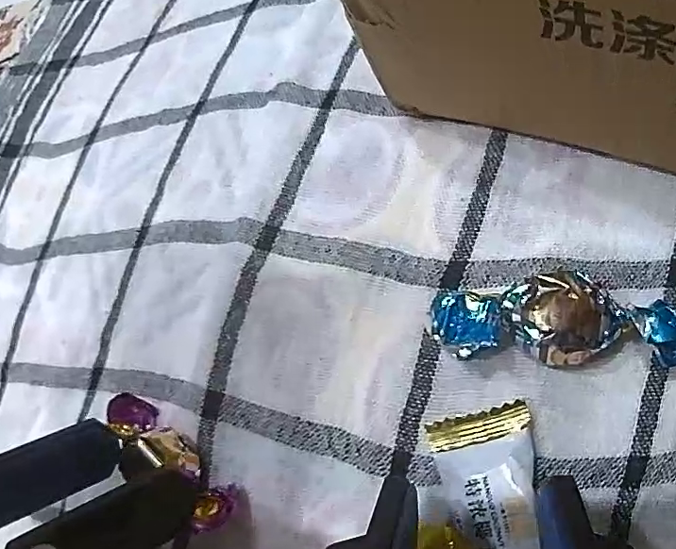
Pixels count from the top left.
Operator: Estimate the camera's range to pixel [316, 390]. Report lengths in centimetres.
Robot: 15.8 centimetres
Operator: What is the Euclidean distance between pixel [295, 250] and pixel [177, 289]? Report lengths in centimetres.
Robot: 4.5 centimetres
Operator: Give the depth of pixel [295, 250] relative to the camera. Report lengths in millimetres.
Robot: 176 millimetres
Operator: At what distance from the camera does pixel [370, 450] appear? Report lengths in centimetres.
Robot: 14.6 centimetres
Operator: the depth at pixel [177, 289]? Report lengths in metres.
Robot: 0.190 metres
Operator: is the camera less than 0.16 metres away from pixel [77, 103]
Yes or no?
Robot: no
